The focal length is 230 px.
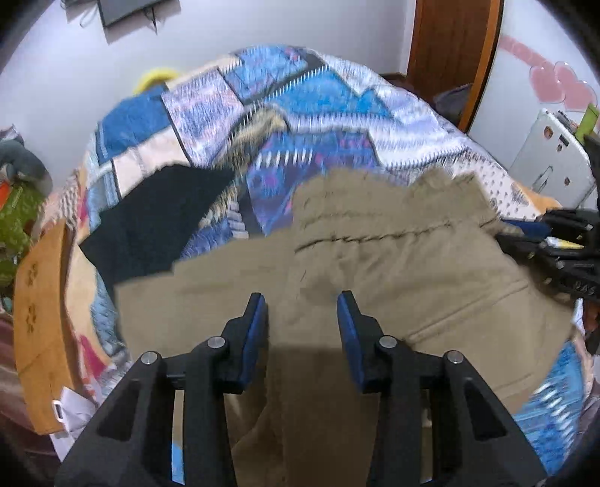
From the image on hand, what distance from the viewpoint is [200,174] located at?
1.053ft

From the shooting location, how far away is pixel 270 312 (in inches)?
4.66

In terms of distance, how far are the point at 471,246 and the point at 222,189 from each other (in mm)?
265

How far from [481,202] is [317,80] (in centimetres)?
45.7

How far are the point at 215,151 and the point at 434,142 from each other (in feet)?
1.309

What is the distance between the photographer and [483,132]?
90.4cm

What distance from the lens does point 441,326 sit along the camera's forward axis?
9.8 cm

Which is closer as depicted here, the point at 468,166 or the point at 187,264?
the point at 187,264

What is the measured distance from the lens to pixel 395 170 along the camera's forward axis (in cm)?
30.0

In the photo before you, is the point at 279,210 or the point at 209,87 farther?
the point at 209,87

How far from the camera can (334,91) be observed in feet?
1.392

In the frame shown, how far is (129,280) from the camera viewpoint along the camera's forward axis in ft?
0.792

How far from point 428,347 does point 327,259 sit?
0.241 ft

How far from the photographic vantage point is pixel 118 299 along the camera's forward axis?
0.447ft

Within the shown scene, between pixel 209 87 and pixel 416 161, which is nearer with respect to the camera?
pixel 416 161

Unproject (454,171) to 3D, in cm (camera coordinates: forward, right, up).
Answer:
(30.2, 25.0, 11.4)

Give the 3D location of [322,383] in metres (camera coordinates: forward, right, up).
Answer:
(0.092, 0.010, -0.066)
